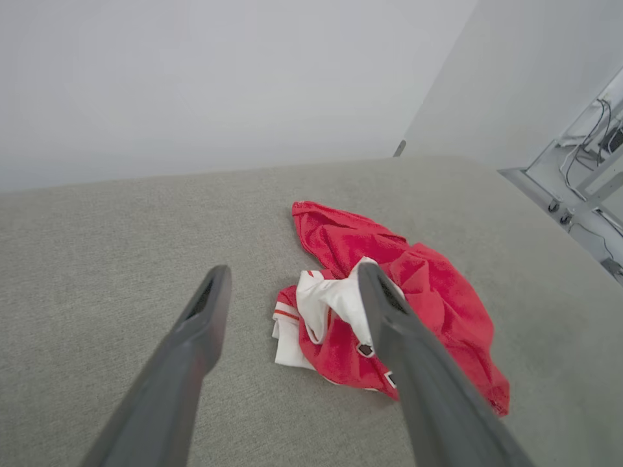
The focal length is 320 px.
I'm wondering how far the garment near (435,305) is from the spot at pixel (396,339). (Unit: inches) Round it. 7 in
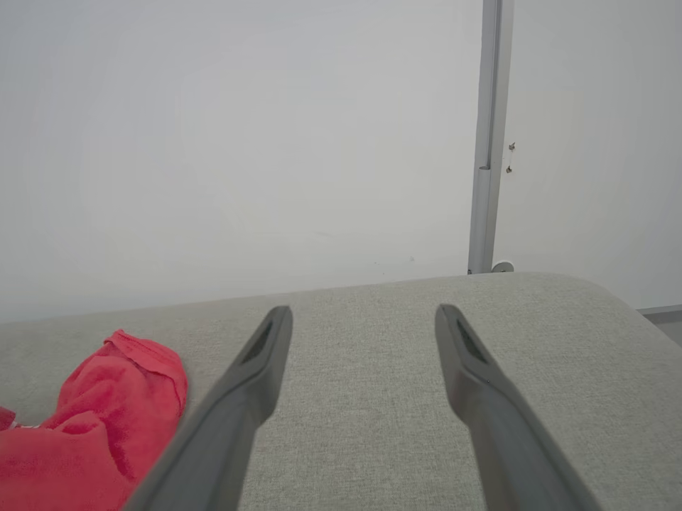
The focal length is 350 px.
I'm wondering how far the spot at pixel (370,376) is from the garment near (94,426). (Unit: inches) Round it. 8 in
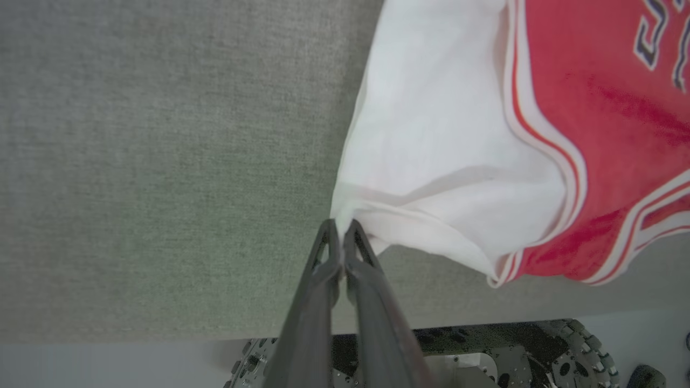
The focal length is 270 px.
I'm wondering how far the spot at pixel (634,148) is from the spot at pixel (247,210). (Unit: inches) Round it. 8 in
